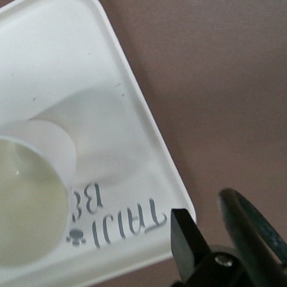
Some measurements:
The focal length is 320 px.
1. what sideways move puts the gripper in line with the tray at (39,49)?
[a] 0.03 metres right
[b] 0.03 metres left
[b] 0.03 metres left
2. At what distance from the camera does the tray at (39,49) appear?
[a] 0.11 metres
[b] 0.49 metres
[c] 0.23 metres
[c] 0.23 metres
